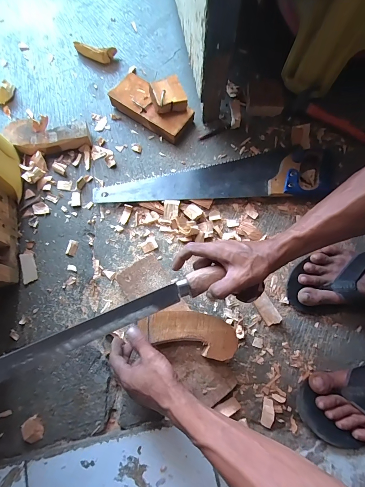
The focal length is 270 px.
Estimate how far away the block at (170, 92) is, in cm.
57.7
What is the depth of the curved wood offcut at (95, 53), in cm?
64.9
